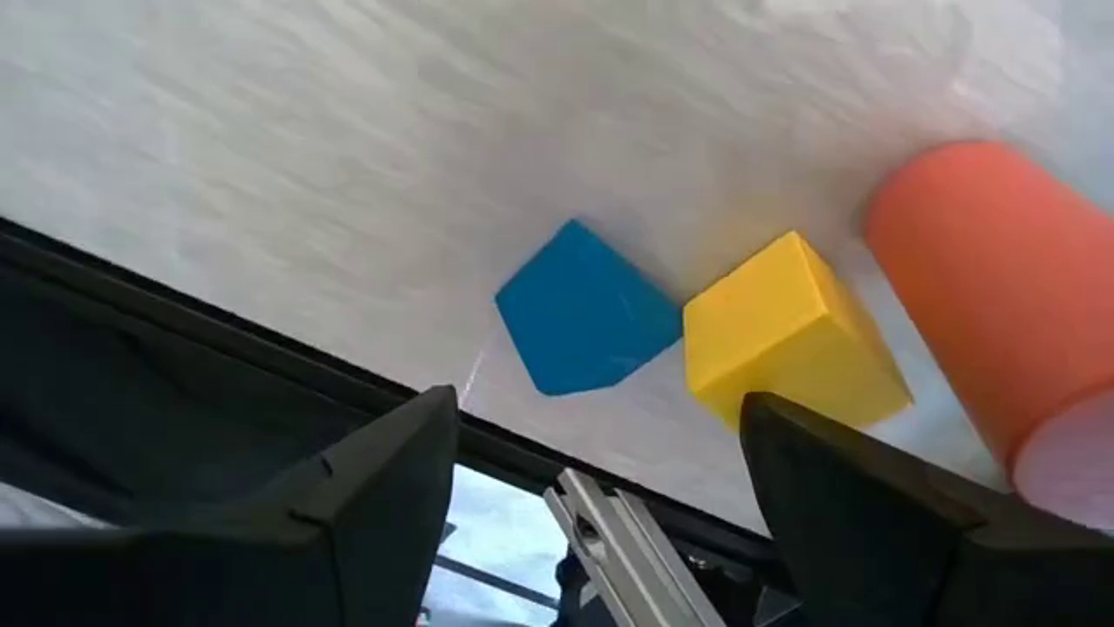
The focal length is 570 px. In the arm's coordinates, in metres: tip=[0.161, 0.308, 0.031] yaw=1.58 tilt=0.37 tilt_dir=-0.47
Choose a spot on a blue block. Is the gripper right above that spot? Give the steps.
Blue block: pixel (583, 312)
Where the gripper would land: (616, 366)
Offset right in the image ≈ -0.008 m
Offset up in the image ≈ 0.008 m
Image right, in the arm's axes = (cos(yaw), sin(yaw)) = (cos(1.58), sin(1.58)) = (-0.009, 1.000)
Image up, in the arm's axes = (-sin(yaw), cos(yaw)) = (-1.000, -0.009)
Move = offset right · image right + offset up · image up = -0.008 · (-0.009, 1.000) + 0.008 · (-1.000, -0.009) = (-0.008, -0.008) m
Goal = tip + move = (0.161, 0.308) + (-0.008, -0.008) = (0.153, 0.300) m
Distance to move = √((-0.008)² + (-0.008)²) = 0.011 m
Lined up (within 0.02 m)? 0.011 < 0.02, so yes
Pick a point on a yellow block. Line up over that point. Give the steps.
Yellow block: pixel (794, 333)
Where the gripper would land: (616, 366)
Offset right in the image ≈ 0.028 m
Offset up in the image ≈ 0.024 m
Image right, in the arm's axes = (cos(yaw), sin(yaw)) = (cos(1.58), sin(1.58)) = (-0.009, 1.000)
Image up, in the arm's axes = (-sin(yaw), cos(yaw)) = (-1.000, -0.009)
Move = offset right · image right + offset up · image up = 0.028 · (-0.009, 1.000) + 0.024 · (-1.000, -0.009) = (-0.024, 0.028) m
Goal = tip + move = (0.161, 0.308) + (-0.024, 0.028) = (0.137, 0.336) m
Distance to move = √((-0.024)² + 0.028²) = 0.037 m
Lined up before the move (within 0.02 m)? 0.037 ≥ 0.02, so no
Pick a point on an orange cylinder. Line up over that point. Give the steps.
Orange cylinder: pixel (994, 288)
Where the gripper would land: (616, 366)
Offset right in the image ≈ 0.052 m
Offset up in the image ≈ 0.037 m
Image right, in the arm's axes = (cos(yaw), sin(yaw)) = (cos(1.58), sin(1.58)) = (-0.009, 1.000)
Image up, in the arm's axes = (-sin(yaw), cos(yaw)) = (-1.000, -0.009)
Move = offset right · image right + offset up · image up = 0.052 · (-0.009, 1.000) + 0.037 · (-1.000, -0.009) = (-0.037, 0.052) m
Goal = tip + move = (0.161, 0.308) + (-0.037, 0.052) = (0.124, 0.360) m
Distance to move = √((-0.037)² + 0.052²) = 0.064 m
Lined up before the move (within 0.02 m)? 0.064 ≥ 0.02, so no
